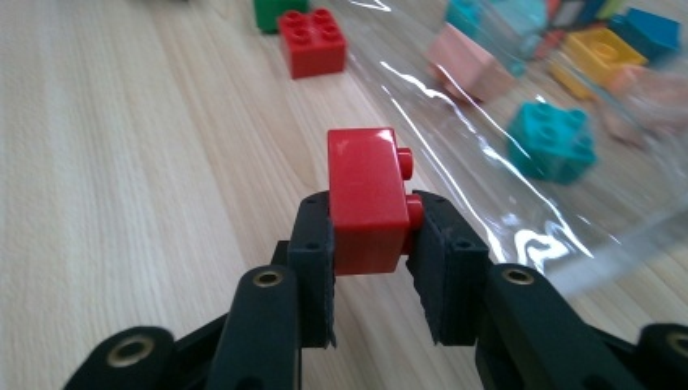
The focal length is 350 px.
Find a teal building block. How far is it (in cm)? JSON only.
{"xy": [550, 143], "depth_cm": 15.9}
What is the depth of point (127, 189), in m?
0.153
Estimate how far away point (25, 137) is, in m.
0.164
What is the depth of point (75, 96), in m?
0.179
